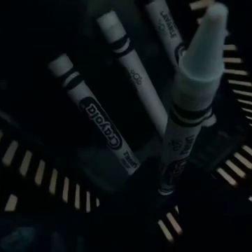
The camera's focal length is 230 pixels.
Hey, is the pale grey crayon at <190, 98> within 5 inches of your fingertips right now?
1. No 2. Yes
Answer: 2
